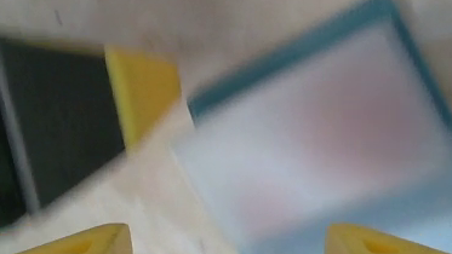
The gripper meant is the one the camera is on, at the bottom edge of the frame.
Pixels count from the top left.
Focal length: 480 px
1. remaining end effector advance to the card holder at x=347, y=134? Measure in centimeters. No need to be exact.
9
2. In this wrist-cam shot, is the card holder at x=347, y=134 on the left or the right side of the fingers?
right
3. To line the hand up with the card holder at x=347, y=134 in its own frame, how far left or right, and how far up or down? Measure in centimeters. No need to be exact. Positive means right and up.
[5, -4]
